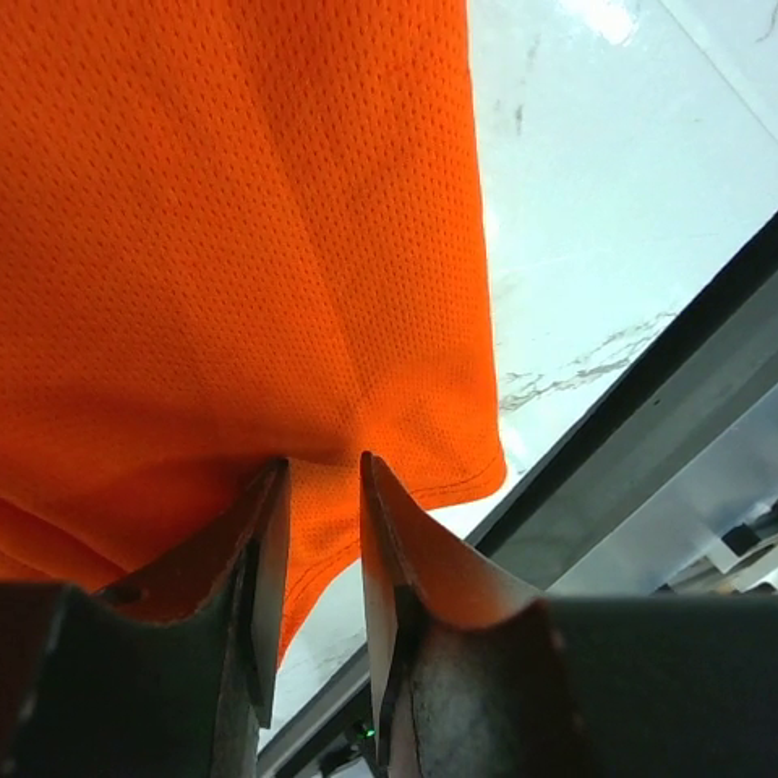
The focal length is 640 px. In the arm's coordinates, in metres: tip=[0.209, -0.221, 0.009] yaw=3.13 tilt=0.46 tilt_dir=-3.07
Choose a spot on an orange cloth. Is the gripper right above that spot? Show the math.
Orange cloth: at (135, 250)
Spot straight below the gripper: (317, 466)
Error right in the picture ≈ -0.027 m
Error up in the picture ≈ 0.067 m
Picture right, in the arm's axes = (cos(yaw), sin(yaw)) = (cos(3.13), sin(3.13)) = (-1.000, 0.012)
Picture up, in the arm's axes = (-sin(yaw), cos(yaw)) = (-0.012, -1.000)
Move = error right * picture right + error up * picture up = -0.027 * (-1.000, 0.012) + 0.067 * (-0.012, -1.000) = (0.026, -0.067) m
New position = tip + move = (0.209, -0.221) + (0.026, -0.067) = (0.235, -0.288) m
Distance to move = sqrt(0.026^2 + (-0.067)^2) = 0.072 m
Lined up (within 0.02 m)? 0.072 >= 0.02, so no
